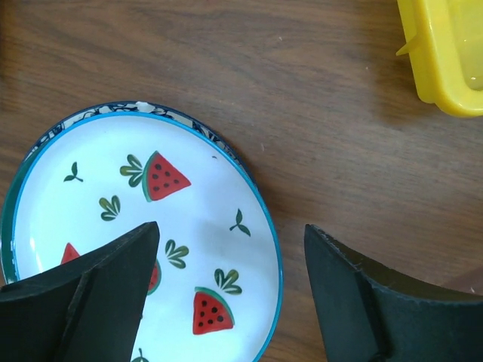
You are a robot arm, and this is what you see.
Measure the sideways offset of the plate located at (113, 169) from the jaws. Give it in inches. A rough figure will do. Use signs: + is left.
3
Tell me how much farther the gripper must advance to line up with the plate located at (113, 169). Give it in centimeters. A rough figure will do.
6
